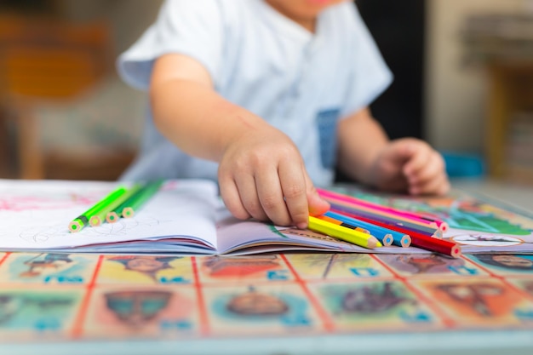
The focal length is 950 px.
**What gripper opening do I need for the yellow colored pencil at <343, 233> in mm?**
8 millimeters

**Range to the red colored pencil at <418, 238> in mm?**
582 millimeters

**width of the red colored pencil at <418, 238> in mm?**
8 millimeters

